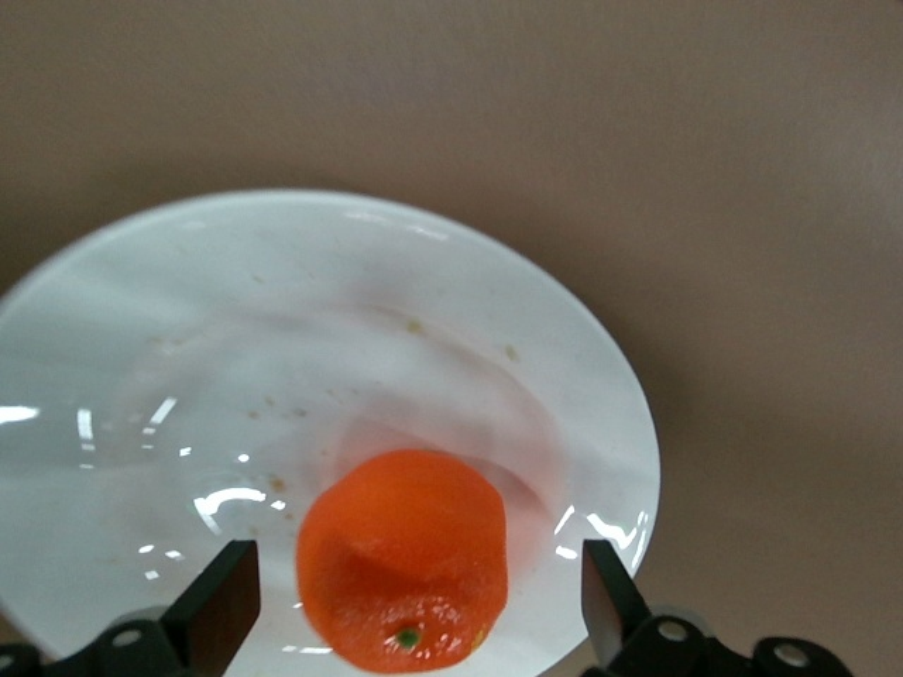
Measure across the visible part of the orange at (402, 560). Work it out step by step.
Physical size ≈ 7.0 cm
Edge pixels: (296, 566), (507, 556)
Apparent size = √((507 - 296)² + (566 - 556)²) = 211 px
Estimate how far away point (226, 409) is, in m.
0.19
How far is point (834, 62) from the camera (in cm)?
16.4
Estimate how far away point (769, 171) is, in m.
0.18
